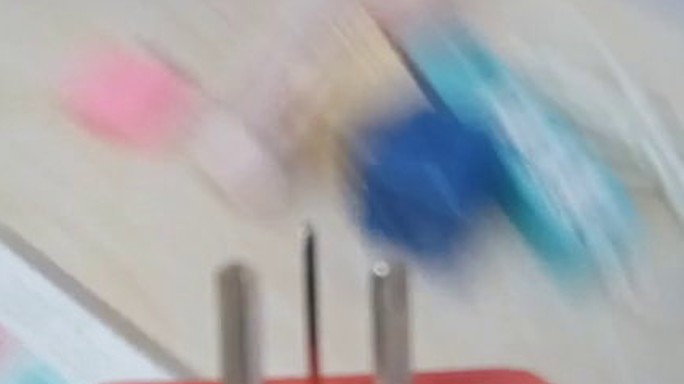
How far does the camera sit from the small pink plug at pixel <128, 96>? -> ~46.7 cm
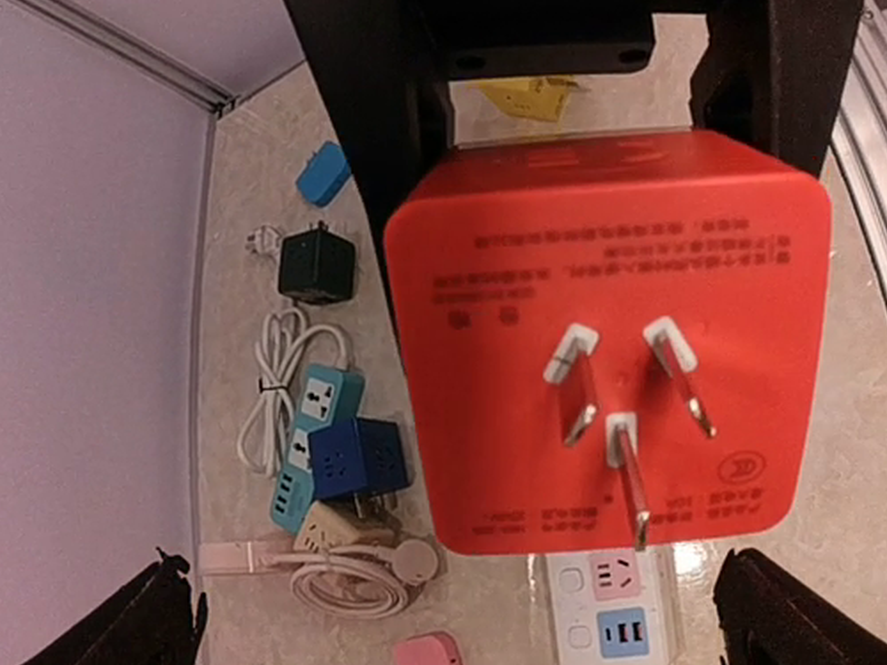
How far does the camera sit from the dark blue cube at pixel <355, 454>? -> ~48.3 cm
